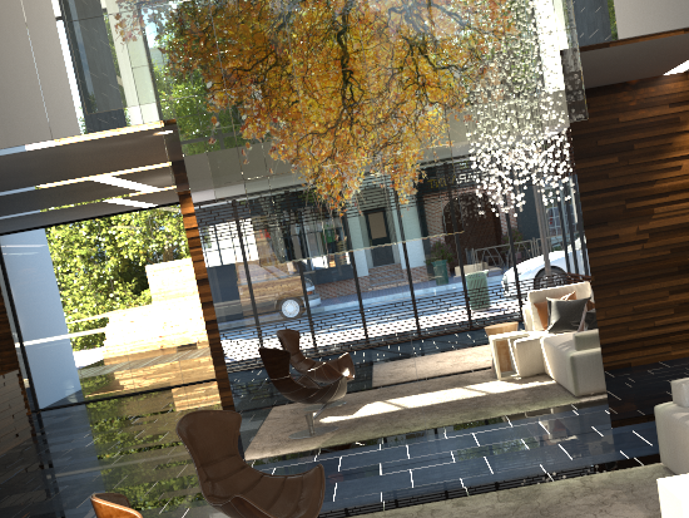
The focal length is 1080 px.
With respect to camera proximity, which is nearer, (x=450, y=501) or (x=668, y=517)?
(x=668, y=517)

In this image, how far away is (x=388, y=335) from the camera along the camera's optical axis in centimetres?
813

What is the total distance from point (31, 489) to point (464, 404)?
4.43 metres

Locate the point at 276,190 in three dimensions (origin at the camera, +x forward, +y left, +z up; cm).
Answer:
(722, 44, 43)

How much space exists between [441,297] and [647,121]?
400 cm

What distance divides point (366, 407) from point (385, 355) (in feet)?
1.37

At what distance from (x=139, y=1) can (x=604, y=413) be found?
14.2 feet

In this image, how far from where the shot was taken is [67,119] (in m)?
8.18

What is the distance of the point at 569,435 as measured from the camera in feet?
26.6

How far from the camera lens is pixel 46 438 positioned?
13.7m

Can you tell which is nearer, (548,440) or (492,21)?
(492,21)

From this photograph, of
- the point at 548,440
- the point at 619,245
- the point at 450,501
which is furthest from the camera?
the point at 619,245

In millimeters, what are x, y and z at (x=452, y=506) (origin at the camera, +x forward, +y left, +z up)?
(6584, -674, -1531)

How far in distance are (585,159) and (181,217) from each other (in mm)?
8048

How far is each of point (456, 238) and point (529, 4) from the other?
176 cm

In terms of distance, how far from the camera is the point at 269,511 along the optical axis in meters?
6.00

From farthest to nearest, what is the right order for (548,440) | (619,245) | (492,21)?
(619,245), (548,440), (492,21)

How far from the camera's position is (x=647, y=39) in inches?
326

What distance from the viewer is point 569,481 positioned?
668 cm

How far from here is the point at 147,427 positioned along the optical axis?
13.1 meters

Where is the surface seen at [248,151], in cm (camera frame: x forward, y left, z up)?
(722, 61, 67)

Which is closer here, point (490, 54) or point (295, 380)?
point (490, 54)

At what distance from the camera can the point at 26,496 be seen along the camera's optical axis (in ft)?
32.1
